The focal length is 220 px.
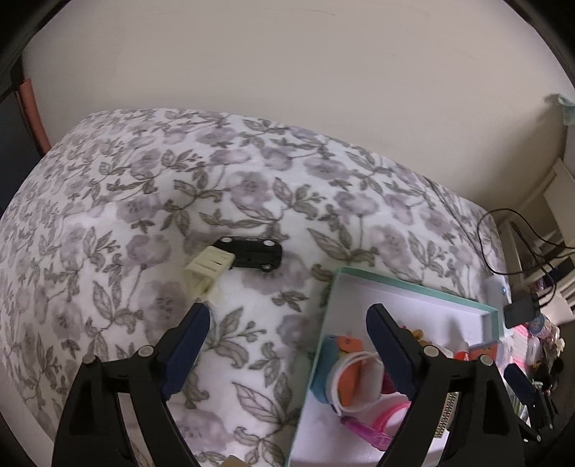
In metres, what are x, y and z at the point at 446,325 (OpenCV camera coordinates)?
(0.218, 0.107, 0.230)

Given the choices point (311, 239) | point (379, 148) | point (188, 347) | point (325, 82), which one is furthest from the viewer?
point (379, 148)

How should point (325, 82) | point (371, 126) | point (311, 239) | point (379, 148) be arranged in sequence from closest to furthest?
point (311, 239), point (325, 82), point (371, 126), point (379, 148)

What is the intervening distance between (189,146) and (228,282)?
26.6 centimetres

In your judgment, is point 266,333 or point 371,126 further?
point 371,126

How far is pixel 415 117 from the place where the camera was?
0.316 metres

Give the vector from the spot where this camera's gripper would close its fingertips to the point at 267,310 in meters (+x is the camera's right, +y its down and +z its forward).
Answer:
(-0.019, 0.031, 0.092)

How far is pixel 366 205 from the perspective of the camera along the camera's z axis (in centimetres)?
31.2

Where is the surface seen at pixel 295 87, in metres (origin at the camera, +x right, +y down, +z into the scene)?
(0.017, -0.305, 0.342)

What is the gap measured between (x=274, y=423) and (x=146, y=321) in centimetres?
17.0

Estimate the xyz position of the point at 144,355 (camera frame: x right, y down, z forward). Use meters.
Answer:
(-0.054, 0.041, 0.064)

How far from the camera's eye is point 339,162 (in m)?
0.356

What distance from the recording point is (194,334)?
89 mm

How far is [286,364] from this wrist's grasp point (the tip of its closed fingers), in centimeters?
10.5

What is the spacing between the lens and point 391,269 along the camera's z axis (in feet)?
0.868

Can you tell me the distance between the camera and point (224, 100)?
39.0cm

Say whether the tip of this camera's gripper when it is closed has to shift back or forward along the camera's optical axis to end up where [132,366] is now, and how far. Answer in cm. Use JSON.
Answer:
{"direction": "back", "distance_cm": 7.3}

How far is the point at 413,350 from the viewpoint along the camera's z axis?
0.230ft

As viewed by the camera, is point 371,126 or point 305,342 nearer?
point 305,342

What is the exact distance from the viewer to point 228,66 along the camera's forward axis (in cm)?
32.6

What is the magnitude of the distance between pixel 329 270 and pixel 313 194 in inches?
4.58

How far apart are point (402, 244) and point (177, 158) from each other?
380 mm

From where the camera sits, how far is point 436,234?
30.8cm

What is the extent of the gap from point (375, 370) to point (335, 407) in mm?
50

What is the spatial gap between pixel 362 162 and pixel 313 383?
0.359m

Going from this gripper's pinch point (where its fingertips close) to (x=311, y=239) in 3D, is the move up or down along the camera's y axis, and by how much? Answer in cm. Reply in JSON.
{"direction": "up", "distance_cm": 4.4}

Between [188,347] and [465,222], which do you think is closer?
[188,347]
